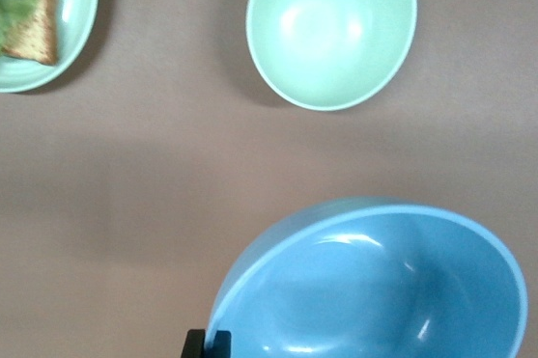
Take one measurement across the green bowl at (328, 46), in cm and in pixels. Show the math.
Real size: about 13.1 cm
Opposite edges: (249, 49), (408, 49)
Size in the image = 408 - 249 = 159 px
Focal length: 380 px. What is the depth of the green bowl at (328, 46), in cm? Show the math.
Distance from the camera = focal length * real size / size in the image = 380 * 13.1 / 159 = 31.3 cm
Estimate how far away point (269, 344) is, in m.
0.201
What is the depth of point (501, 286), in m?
0.150
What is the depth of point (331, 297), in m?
0.197
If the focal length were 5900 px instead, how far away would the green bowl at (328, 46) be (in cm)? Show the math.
Distance from the camera = focal length * real size / size in the image = 5900 * 13.1 / 159 = 486.1 cm
